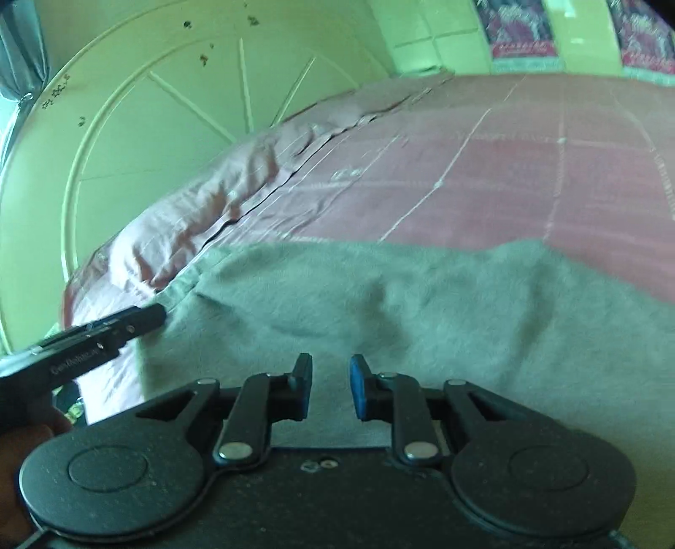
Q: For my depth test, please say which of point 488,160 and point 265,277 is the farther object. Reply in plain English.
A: Checking point 488,160 against point 265,277, the farther from the camera turns out to be point 488,160.
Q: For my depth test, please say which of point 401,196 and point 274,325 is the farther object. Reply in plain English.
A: Checking point 401,196 against point 274,325, the farther from the camera turns out to be point 401,196.
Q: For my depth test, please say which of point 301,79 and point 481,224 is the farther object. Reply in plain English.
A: Checking point 301,79 against point 481,224, the farther from the camera turns out to be point 301,79.
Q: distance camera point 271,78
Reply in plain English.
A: Measured from the camera, point 271,78 is 96.2 cm away.
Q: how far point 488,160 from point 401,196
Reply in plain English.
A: A straight line from point 488,160 to point 401,196 would be 13.3 cm long.
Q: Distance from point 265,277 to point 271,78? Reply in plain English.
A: The estimated distance from point 265,277 to point 271,78 is 103.8 cm.
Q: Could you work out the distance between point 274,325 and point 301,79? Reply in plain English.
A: Between point 274,325 and point 301,79, the distance is 118.9 cm.
